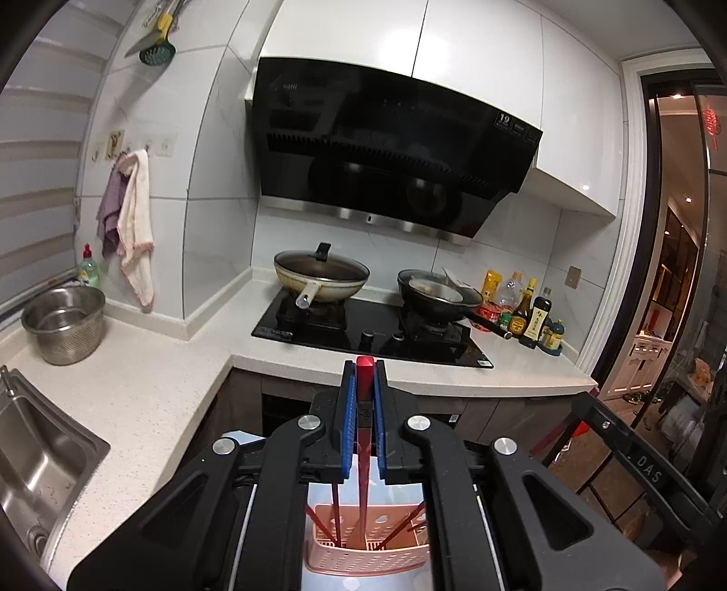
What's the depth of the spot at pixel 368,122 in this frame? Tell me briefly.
About 688 millimetres from the camera.
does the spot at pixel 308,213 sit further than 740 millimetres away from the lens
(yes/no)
Yes.
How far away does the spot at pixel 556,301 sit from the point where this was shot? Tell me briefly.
1152 millimetres from the camera.
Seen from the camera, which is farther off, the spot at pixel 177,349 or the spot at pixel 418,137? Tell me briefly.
It's the spot at pixel 418,137.
